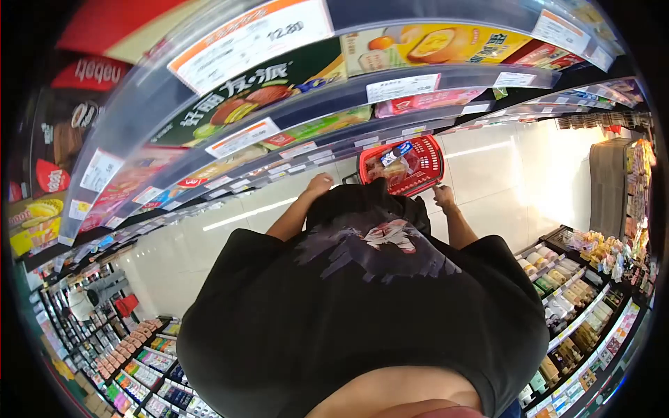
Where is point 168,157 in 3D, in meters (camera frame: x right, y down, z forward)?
(-0.249, -0.082, 0.237)

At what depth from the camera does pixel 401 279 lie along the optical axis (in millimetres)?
215

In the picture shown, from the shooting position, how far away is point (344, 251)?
0.26 meters

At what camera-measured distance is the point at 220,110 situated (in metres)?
0.18

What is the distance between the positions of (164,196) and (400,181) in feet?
3.95

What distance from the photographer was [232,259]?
309mm

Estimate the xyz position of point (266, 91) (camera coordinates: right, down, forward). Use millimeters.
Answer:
(-74, -127, 190)

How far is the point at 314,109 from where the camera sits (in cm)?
26.2

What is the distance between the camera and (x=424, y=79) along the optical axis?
8.72 inches

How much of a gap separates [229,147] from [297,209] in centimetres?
26.8

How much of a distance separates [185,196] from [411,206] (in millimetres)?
694

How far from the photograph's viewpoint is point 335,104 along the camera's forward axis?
0.26 m

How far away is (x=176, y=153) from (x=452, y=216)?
63.9 centimetres

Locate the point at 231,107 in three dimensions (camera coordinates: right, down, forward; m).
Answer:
(-0.114, -0.114, 0.193)

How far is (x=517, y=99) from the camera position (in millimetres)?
350

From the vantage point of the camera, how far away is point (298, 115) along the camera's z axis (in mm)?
263
